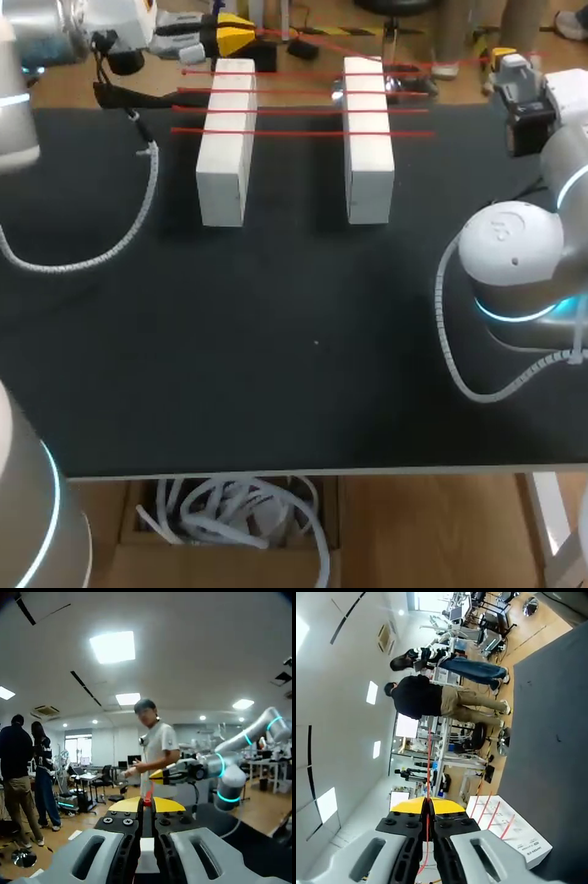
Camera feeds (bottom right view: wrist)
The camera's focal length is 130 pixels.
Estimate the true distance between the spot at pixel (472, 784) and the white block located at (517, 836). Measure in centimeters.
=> 229.2
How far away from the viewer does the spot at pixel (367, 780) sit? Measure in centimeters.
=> 364.8
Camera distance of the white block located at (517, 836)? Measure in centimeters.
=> 19.0
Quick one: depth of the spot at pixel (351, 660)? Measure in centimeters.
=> 176.0
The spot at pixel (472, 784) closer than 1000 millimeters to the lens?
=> No
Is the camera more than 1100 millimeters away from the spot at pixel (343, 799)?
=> Yes
